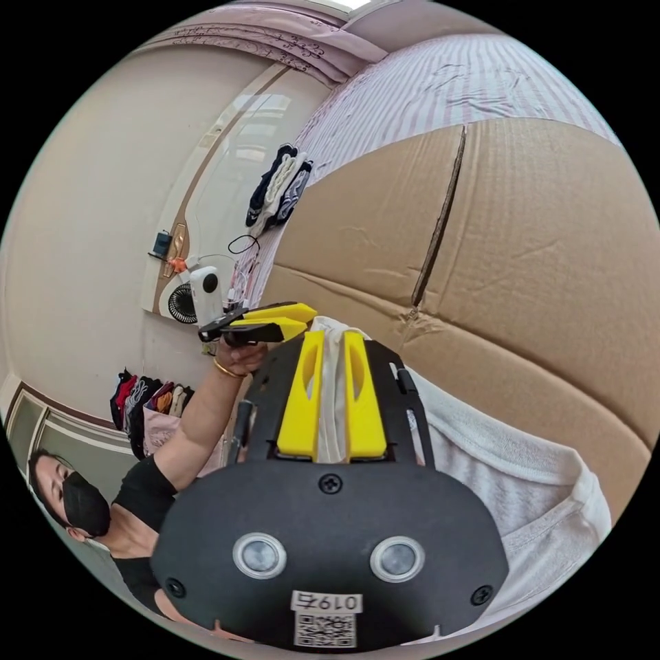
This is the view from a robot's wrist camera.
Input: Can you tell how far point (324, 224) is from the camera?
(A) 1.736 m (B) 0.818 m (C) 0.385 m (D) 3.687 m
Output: C
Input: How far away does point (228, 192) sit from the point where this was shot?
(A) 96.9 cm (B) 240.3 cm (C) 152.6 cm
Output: A
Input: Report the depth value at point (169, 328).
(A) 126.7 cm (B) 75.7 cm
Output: A
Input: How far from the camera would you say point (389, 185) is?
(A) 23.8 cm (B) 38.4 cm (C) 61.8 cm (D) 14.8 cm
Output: A
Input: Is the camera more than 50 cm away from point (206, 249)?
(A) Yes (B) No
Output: A
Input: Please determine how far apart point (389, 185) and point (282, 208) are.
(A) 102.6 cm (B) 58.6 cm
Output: B
